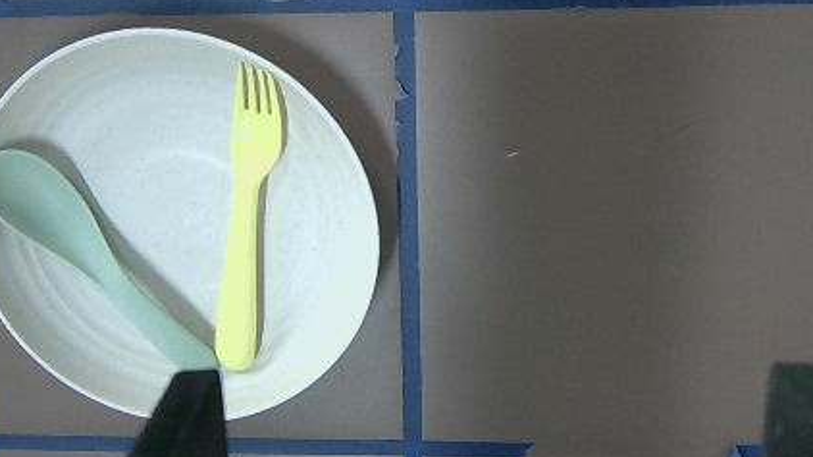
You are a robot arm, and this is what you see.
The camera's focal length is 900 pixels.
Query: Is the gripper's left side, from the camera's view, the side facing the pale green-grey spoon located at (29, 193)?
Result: yes
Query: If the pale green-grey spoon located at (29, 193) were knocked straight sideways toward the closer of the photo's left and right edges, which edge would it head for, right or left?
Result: left
